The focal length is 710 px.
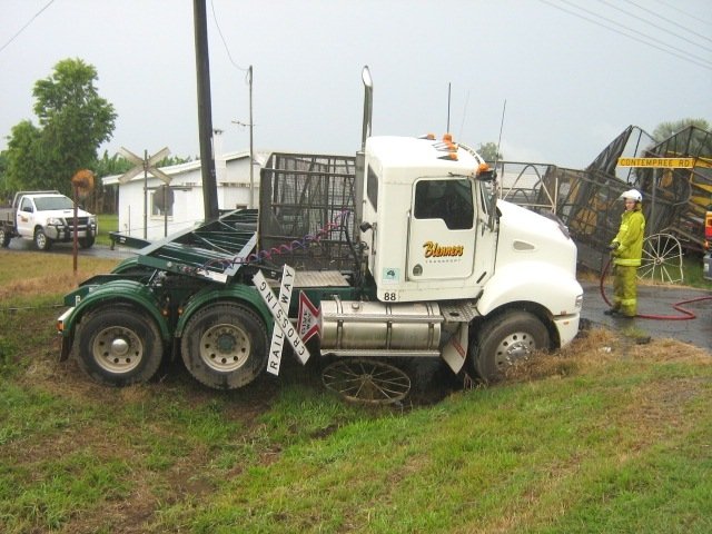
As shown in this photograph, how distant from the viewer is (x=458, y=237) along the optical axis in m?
7.32

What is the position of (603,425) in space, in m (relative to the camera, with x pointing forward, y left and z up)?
(5.71, -1.99, -1.28)

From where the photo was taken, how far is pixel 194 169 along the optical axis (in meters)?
32.0

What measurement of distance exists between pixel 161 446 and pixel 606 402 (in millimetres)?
3970

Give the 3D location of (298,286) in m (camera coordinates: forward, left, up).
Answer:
(7.58, 0.61, -0.21)

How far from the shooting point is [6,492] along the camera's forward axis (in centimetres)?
518

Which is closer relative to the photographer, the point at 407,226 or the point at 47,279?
the point at 407,226

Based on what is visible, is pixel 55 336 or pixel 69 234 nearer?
pixel 55 336

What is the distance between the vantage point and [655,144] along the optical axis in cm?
1673

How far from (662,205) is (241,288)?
12565 mm

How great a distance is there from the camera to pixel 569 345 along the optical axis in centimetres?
812

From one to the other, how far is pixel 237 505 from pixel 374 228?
3294 mm

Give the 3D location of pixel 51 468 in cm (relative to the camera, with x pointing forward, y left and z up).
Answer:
(561, 241, -160)

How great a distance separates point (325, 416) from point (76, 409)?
94.3 inches

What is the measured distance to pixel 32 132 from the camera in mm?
40500

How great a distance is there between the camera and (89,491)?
536 cm

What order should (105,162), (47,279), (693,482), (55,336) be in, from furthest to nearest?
1. (105,162)
2. (47,279)
3. (55,336)
4. (693,482)

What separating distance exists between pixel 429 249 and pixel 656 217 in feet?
37.1

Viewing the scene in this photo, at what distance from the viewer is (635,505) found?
415 centimetres

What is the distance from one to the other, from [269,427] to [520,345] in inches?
109

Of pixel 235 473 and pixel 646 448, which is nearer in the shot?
pixel 646 448

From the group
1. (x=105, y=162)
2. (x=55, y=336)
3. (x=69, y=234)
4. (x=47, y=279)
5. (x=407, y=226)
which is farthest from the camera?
(x=105, y=162)

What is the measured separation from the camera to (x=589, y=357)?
308 inches
